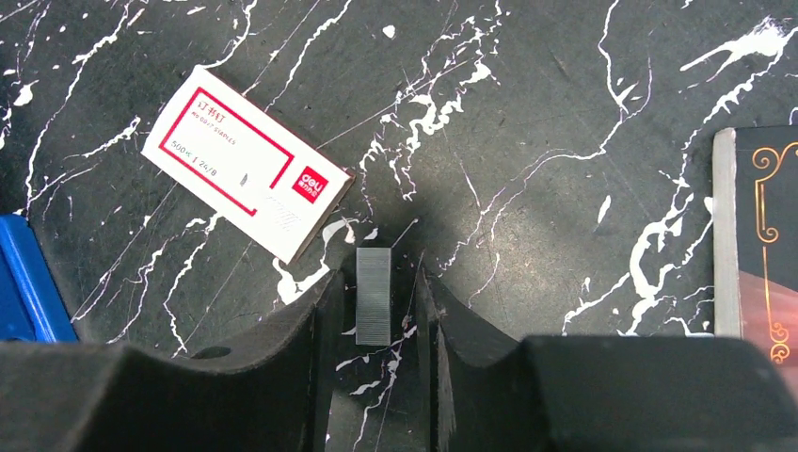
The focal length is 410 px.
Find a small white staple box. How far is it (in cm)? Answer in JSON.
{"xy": [247, 174], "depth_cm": 14.4}
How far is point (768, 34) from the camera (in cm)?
14.2
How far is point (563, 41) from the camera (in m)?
0.15
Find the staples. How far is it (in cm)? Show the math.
Position in the image: (374, 297)
Edge pixels: (373, 248), (373, 345)
Apparent size = 345 - 248 = 97 px
Actual size ≈ 3.7 cm
Depth = focal length × actual size / apparent size = 410 × 3.7 / 97 = 15.6 cm
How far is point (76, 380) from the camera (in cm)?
3.2
